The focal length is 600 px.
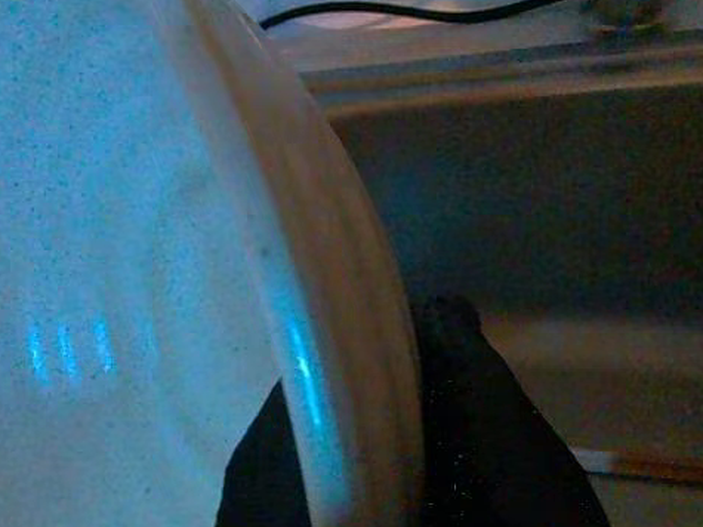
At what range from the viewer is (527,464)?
6.2 centimetres

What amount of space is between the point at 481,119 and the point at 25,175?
0.693ft

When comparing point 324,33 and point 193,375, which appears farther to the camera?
point 324,33

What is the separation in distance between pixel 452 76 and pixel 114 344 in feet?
0.730

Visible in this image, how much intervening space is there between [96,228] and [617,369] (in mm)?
308

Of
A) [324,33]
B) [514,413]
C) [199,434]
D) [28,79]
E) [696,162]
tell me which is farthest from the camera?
[324,33]

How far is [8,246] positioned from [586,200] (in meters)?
0.258

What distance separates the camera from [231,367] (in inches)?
5.42

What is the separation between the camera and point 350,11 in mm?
355

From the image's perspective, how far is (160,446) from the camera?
0.154 meters

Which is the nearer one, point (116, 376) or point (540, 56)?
point (116, 376)

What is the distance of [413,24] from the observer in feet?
1.133

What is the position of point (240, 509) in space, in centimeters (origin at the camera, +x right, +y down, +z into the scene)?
(-1.2, 2.6, 6.2)

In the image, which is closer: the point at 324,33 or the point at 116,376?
the point at 116,376

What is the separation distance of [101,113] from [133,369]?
0.067 m

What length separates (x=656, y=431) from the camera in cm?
33.3

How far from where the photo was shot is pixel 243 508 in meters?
0.062

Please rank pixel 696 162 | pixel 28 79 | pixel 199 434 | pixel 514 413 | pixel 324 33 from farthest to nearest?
pixel 324 33 → pixel 696 162 → pixel 199 434 → pixel 28 79 → pixel 514 413

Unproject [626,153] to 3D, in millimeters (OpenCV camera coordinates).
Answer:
(129, -52, 283)

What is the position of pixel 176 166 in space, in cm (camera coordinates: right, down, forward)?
(-3.7, -2.0, 12.5)

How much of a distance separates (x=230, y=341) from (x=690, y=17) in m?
0.285

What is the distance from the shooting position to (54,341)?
0.535 ft

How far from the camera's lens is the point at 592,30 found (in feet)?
0.990
